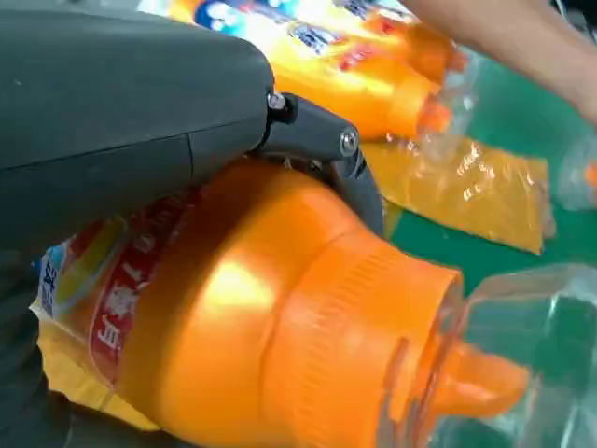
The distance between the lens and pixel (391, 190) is 32.0 centimetres.
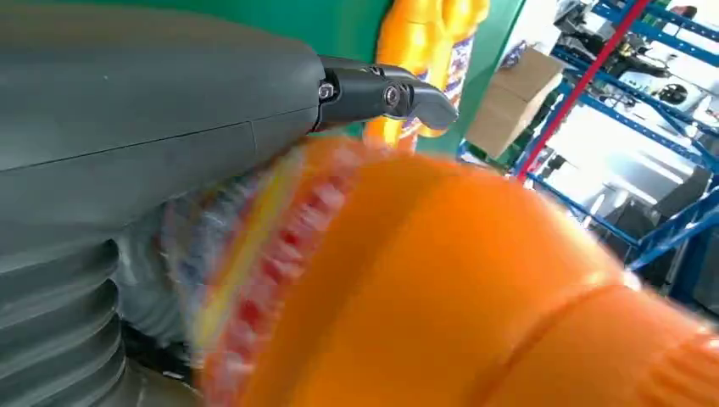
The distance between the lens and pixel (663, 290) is 340.8 centimetres.
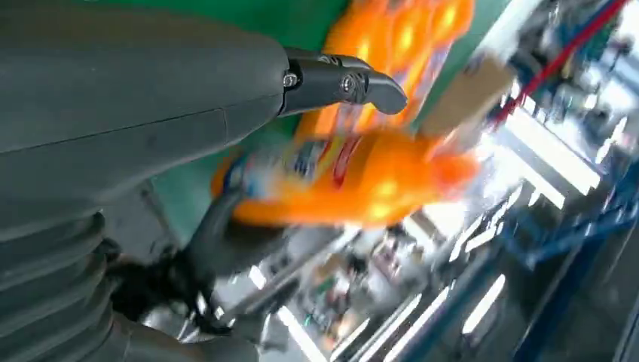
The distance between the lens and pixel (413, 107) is 56.6 centimetres.
